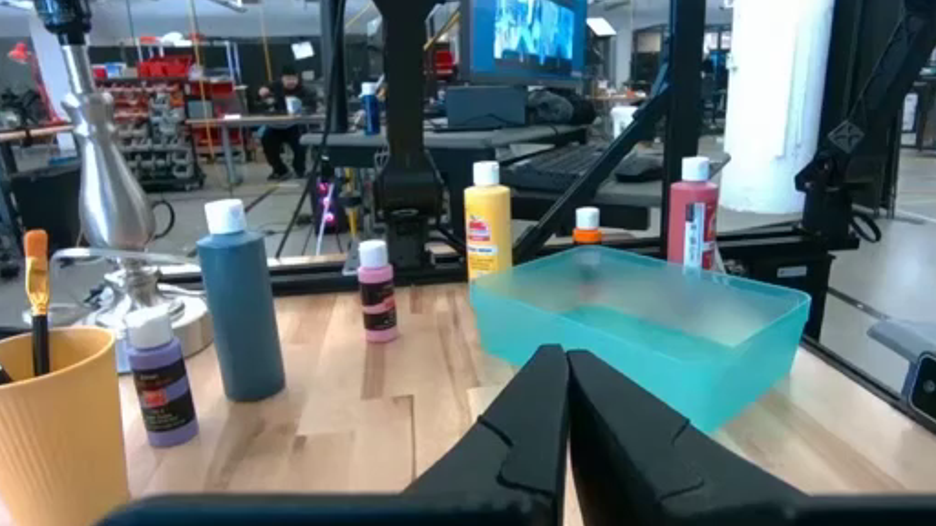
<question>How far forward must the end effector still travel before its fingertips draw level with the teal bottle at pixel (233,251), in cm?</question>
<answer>approximately 34 centimetres</answer>
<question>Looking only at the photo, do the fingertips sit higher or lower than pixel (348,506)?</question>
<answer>higher</answer>
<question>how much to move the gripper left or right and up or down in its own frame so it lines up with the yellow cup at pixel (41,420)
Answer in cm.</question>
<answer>27 centimetres left / 13 centimetres down</answer>
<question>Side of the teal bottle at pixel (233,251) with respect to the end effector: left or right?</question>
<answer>left</answer>
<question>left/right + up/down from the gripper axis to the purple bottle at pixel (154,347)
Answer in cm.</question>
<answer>27 centimetres left / 14 centimetres down</answer>
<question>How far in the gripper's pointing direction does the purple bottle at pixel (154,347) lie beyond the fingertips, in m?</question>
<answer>approximately 0.28 metres</answer>
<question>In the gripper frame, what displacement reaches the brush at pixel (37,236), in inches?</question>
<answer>12 inches left / 2 inches down / 9 inches forward</answer>
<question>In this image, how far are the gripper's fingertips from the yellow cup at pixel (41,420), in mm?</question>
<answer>approximately 348 millimetres</answer>
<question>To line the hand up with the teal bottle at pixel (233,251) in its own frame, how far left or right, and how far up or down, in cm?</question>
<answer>23 centimetres left / 9 centimetres down</answer>
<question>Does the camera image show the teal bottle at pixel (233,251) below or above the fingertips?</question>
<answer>above</answer>
